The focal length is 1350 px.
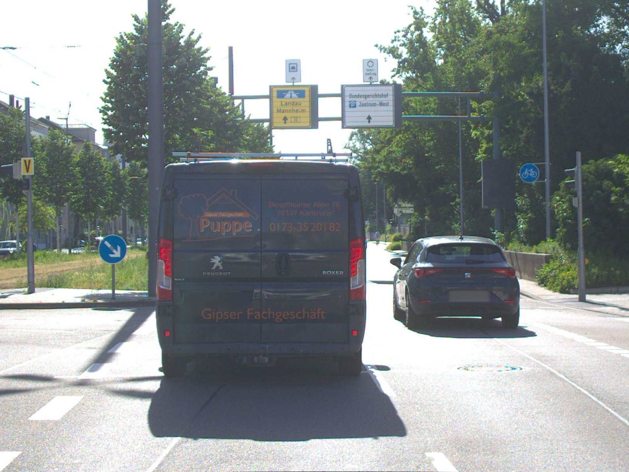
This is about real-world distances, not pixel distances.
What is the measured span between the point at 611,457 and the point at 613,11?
147 feet

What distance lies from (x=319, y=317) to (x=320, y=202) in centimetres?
106

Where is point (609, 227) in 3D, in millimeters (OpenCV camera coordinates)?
(7979, -230, 36288)

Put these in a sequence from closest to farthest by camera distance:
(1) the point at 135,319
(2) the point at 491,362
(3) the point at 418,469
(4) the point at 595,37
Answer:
1. (3) the point at 418,469
2. (2) the point at 491,362
3. (1) the point at 135,319
4. (4) the point at 595,37

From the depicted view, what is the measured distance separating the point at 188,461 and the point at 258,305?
3894 millimetres

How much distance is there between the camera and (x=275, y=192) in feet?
41.0

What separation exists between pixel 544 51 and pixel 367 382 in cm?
3711

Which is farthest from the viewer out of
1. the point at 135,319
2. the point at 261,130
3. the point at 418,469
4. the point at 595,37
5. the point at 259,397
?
the point at 261,130

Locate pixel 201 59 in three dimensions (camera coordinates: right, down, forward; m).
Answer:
(-3.07, -4.78, 36.76)

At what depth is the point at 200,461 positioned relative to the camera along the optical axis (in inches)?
349

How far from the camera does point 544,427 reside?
33.7 ft

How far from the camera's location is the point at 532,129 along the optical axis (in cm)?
4941

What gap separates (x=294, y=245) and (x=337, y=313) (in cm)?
74

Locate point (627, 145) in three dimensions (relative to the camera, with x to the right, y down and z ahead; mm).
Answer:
(9779, -2816, 41967)

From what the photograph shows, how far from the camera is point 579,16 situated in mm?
47989

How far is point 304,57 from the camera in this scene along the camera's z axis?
52434 millimetres

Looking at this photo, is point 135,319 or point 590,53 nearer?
point 135,319

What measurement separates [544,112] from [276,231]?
3853 cm

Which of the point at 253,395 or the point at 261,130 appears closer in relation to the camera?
the point at 253,395

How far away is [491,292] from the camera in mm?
19738

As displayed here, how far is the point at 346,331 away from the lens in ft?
40.9

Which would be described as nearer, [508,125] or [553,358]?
[553,358]

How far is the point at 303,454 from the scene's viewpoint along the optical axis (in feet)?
29.7
